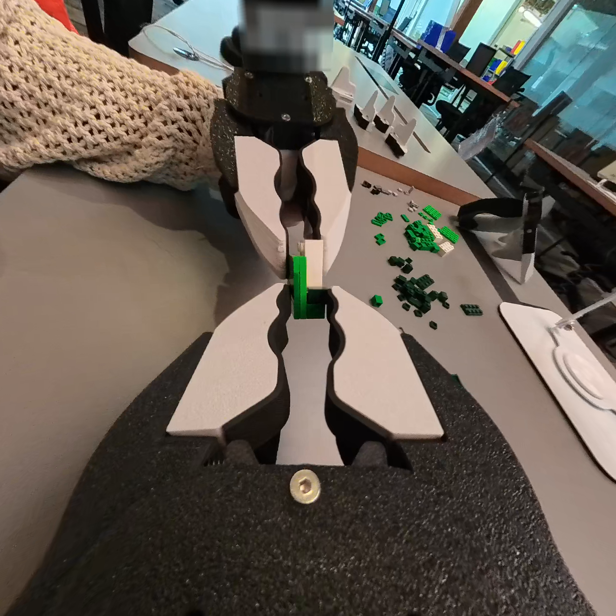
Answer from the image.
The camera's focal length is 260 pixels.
Input: Tell me the distance between the camera and the spot at pixel 405,392.
1) 7.3 centimeters
2) 12.1 centimeters
3) 20.0 centimeters
Output: 1
Input: Is the spot at pixel 37,56 located more distant from the camera compared to the spot at pixel 499,48?
1) No
2) Yes
Output: 1
Input: Tell me the distance between the camera and the spot at pixel 532,3.
1) 204.2 centimeters
2) 289.4 centimeters
3) 410.0 centimeters
4) 580.8 centimeters
Output: 3
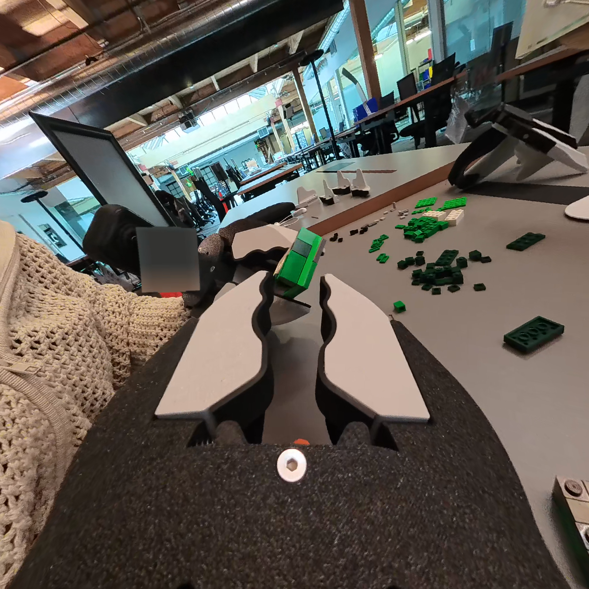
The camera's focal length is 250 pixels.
Input: Tell me the distance between the camera and the spot at pixel 75,392.
1) 21.6 centimeters
2) 13.5 centimeters
Output: 1
Input: Is the spot at pixel 547,63 located more distant from the camera compared to the spot at pixel 294,336?
1) Yes
2) No
Output: 1
Input: Tell me the distance between the camera and the spot at pixel 198,8.
1) 104.4 centimeters
2) 337.0 centimeters
3) 187.5 centimeters
Output: 2
